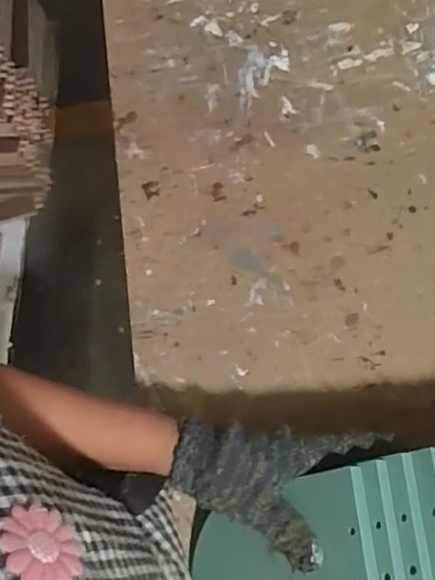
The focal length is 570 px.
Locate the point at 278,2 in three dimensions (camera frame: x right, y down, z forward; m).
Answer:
(0.080, -0.347, 0.707)

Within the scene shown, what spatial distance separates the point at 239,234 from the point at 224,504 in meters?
0.286

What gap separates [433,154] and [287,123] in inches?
6.55

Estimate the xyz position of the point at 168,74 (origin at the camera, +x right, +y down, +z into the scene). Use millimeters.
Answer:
(-52, -251, 696)

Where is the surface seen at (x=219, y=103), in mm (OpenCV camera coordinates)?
(8, -211, 670)

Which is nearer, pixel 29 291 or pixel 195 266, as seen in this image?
pixel 195 266

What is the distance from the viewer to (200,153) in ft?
2.098

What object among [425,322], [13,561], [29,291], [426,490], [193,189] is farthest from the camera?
[29,291]

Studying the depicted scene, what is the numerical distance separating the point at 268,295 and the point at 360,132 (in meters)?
0.219

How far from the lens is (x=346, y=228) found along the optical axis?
592mm

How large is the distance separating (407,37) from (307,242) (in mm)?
298

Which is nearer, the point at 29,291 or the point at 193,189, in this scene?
the point at 193,189

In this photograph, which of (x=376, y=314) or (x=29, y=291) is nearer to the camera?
(x=376, y=314)

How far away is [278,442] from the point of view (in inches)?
16.31

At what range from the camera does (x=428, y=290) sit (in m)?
0.553

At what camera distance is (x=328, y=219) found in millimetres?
597

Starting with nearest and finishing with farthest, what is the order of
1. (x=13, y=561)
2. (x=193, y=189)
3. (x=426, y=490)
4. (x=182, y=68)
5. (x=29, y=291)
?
(x=13, y=561), (x=426, y=490), (x=193, y=189), (x=182, y=68), (x=29, y=291)

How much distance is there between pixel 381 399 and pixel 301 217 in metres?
0.205

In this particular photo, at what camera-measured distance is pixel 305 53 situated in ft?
2.237

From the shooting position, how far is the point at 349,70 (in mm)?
665

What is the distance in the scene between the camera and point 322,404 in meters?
0.525

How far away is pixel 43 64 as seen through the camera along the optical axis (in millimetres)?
1505
